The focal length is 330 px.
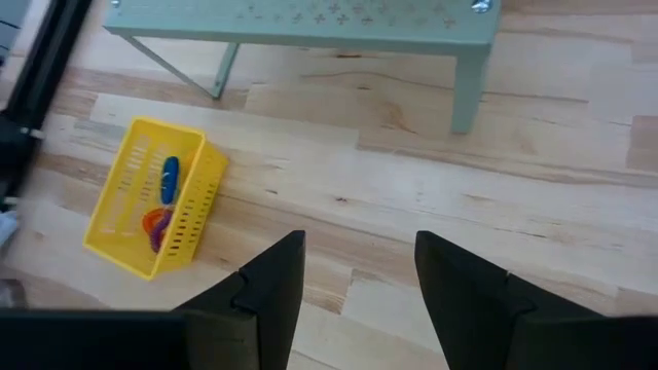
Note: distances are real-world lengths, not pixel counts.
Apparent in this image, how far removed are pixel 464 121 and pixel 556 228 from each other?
0.111 m

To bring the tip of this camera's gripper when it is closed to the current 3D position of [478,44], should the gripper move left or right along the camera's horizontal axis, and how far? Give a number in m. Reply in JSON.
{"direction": "right", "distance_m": 0.068}

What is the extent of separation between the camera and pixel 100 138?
477 millimetres

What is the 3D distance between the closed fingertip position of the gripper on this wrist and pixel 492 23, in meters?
0.145

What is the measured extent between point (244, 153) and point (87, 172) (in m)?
0.260

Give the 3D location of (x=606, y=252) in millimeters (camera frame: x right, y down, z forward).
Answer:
(206, 49, 248)

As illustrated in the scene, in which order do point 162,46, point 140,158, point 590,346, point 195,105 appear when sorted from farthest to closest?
point 162,46
point 195,105
point 140,158
point 590,346

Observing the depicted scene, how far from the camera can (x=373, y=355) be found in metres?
0.288

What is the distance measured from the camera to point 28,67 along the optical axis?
1.785 feet

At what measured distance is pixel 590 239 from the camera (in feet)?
0.830

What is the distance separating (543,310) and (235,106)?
0.393m

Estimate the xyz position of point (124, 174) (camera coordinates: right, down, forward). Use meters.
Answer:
(-0.233, -0.014, 0.378)

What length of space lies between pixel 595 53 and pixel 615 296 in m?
0.197

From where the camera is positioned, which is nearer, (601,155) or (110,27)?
(601,155)

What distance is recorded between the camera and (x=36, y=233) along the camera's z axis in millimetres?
478

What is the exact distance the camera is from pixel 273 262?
3.13 inches

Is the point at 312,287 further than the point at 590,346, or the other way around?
the point at 312,287

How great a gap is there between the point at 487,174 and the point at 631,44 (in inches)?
6.07

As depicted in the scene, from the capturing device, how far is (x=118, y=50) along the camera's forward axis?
508 millimetres

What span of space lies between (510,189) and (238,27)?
24.9cm

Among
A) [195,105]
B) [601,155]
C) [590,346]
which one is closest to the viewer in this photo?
[590,346]

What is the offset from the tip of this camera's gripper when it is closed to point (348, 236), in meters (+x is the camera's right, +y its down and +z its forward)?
(0.007, 0.029, 0.210)

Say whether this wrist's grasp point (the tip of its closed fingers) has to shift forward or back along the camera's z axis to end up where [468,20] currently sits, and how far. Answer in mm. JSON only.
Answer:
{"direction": "forward", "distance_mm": 70}

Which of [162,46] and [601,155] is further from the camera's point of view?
[162,46]

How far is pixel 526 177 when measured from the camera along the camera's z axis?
27.8 cm

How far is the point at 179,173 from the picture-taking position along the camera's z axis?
0.382 m

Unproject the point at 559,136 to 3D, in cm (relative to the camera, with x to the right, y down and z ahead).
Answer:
(19.1, -4.2, 27.6)
